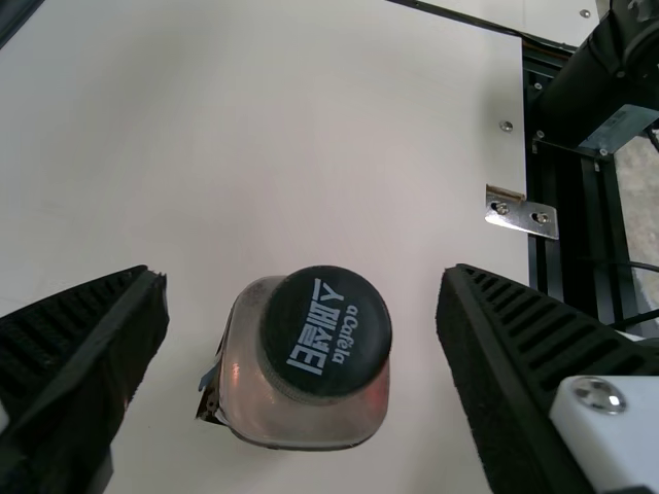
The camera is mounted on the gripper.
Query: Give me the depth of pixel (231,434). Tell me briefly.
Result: Looks like 243 millimetres.
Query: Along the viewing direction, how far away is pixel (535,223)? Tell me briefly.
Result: Around 355 millimetres.
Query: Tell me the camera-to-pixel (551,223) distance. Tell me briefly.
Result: I'd estimate 358 millimetres.
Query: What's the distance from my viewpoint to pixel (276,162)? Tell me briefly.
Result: Roughly 331 millimetres.
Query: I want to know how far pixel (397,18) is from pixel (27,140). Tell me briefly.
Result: Around 372 millimetres, point to point.
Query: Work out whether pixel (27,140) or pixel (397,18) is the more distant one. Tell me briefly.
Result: That's pixel (397,18).
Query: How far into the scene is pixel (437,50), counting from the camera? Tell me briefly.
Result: Roughly 426 millimetres from the viewpoint.
